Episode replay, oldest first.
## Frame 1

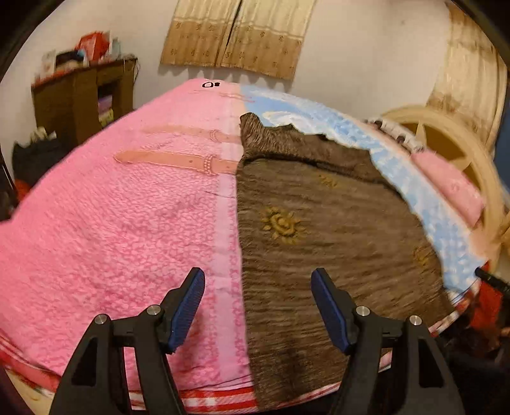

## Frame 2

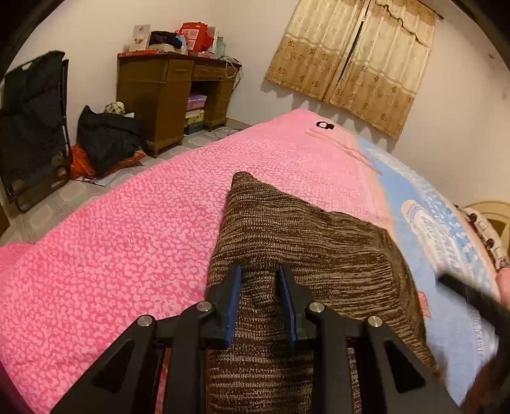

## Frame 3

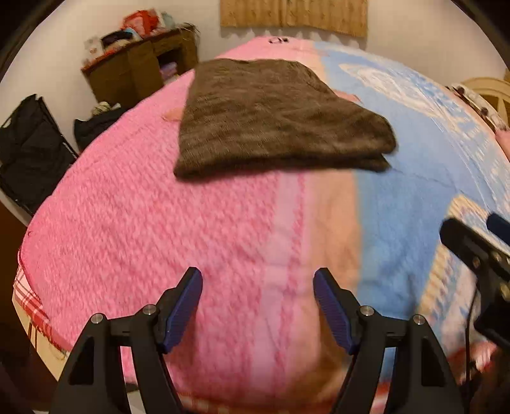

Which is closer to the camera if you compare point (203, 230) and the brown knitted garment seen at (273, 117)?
point (203, 230)
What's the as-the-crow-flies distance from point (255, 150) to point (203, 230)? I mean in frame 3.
6.7 cm
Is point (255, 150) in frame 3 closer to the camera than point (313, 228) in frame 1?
yes
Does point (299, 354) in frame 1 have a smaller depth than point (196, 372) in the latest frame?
no
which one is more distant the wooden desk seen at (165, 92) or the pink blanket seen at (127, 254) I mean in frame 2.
the wooden desk
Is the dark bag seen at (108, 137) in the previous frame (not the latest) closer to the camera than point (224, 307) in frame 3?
no
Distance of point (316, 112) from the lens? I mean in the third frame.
15.4 cm
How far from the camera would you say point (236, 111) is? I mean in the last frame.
15.0 cm
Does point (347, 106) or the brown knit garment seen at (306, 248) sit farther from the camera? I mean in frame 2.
point (347, 106)
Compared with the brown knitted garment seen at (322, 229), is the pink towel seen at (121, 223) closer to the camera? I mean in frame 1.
yes
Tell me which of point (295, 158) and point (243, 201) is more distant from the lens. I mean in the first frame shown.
point (295, 158)
